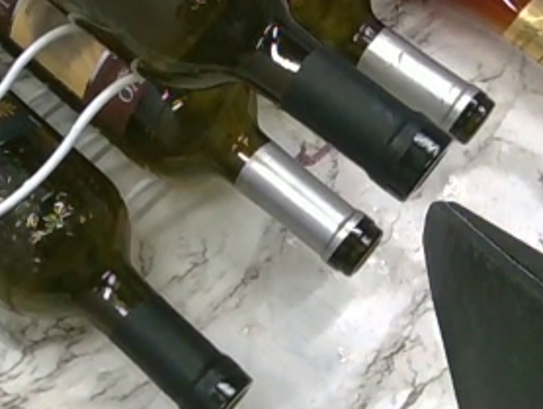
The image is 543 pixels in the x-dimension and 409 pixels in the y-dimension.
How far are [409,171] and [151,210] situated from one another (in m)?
0.182

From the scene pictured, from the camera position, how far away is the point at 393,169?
263 mm

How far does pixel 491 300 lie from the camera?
0.118m

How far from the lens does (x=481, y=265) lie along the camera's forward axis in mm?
121

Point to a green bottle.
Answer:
(0, 182)

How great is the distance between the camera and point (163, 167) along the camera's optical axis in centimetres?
36.5

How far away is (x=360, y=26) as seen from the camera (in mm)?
393

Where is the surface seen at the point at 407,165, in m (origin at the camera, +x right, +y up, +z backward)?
(0.046, 0.014, -0.262)

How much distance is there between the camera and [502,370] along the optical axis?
11.4cm

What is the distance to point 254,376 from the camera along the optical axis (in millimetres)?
377

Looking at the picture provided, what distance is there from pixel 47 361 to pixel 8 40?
161 mm

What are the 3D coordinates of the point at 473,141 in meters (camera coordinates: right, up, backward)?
(0.113, 0.036, -0.434)

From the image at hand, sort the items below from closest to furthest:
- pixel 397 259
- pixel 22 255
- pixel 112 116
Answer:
pixel 22 255 < pixel 112 116 < pixel 397 259

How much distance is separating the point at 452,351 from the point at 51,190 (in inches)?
9.03

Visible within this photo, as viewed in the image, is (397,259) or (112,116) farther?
(397,259)

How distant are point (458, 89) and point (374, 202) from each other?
0.076 metres

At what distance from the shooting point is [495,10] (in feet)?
1.377

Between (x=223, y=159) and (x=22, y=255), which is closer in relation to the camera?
(x=22, y=255)
